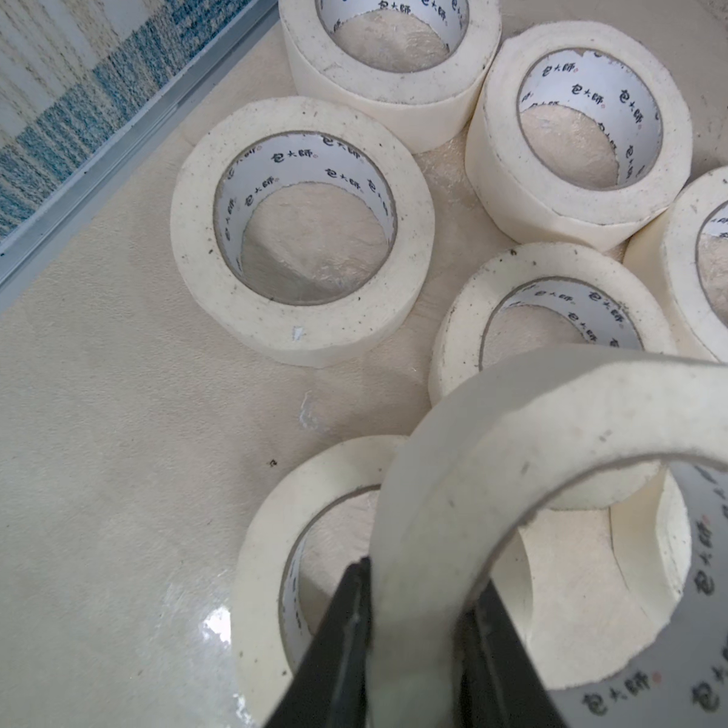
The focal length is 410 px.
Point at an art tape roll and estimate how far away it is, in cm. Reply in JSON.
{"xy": [294, 140], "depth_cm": 19.4}
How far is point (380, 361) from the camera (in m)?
0.21
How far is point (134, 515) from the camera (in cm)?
18.4
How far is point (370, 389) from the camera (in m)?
0.21
